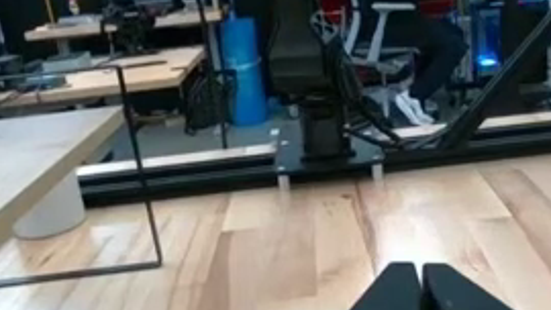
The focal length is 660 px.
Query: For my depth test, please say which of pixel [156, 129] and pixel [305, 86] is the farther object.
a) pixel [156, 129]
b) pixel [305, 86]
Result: a) pixel [156, 129]
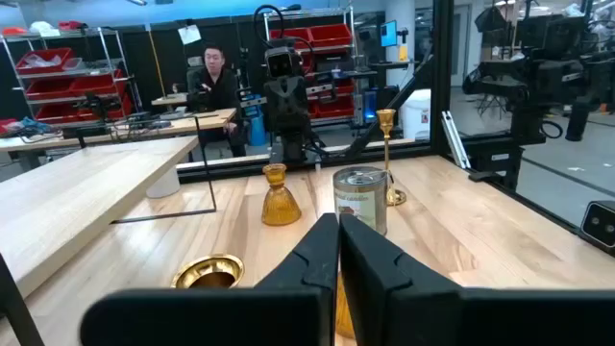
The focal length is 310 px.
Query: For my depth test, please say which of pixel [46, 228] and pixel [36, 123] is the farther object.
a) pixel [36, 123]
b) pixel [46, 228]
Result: a) pixel [36, 123]
